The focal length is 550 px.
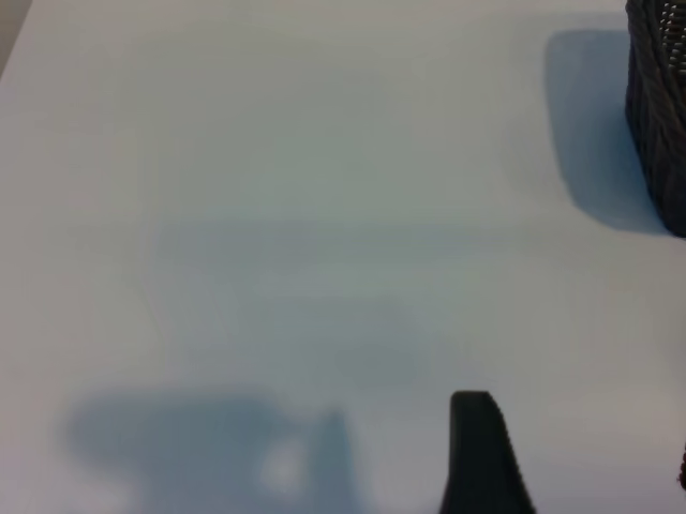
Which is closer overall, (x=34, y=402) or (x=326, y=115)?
(x=34, y=402)

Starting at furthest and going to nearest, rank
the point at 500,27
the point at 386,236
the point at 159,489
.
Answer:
the point at 500,27, the point at 386,236, the point at 159,489

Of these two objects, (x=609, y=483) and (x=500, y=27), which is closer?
(x=609, y=483)

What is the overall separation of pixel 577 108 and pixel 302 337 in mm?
237

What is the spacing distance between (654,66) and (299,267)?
0.689 feet

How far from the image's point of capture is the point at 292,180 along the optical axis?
326 mm

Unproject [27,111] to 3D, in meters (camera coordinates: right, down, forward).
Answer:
(-0.201, -0.082, 0.349)

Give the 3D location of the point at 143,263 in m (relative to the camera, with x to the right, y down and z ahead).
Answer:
(-0.109, 0.011, 0.294)

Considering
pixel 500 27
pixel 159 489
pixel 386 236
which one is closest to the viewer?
pixel 159 489

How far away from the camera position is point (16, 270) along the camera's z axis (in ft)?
0.953

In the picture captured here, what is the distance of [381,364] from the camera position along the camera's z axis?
0.268 meters

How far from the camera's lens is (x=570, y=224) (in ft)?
1.033

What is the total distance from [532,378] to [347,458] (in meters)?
0.096

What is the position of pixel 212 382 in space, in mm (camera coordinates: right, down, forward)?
(-65, 66, 262)

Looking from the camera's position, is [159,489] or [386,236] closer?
[159,489]

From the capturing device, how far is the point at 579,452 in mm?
249

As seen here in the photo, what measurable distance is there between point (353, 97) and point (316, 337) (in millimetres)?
169

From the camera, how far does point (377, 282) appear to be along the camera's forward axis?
29.2 cm

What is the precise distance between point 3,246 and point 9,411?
0.302ft

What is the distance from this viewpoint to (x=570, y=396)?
0.262 meters

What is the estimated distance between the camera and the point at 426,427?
253 millimetres

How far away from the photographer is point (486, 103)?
364mm

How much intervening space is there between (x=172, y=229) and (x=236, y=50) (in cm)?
14.9
